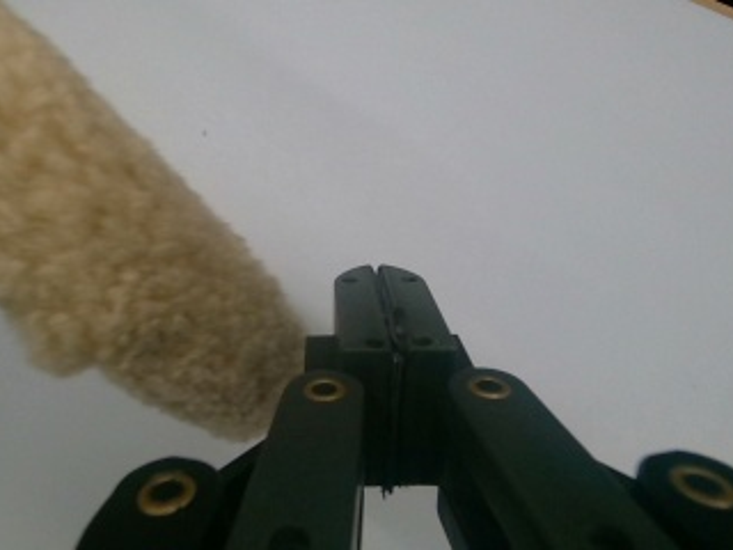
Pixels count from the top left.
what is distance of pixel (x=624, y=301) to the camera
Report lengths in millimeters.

216 mm.

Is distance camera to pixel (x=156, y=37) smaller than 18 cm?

No.

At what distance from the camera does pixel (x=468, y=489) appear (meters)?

0.069 m.

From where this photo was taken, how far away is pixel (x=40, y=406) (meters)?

0.155 m.

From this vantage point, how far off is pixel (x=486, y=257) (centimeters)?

21.5 cm.

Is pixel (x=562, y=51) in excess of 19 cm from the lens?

Yes.

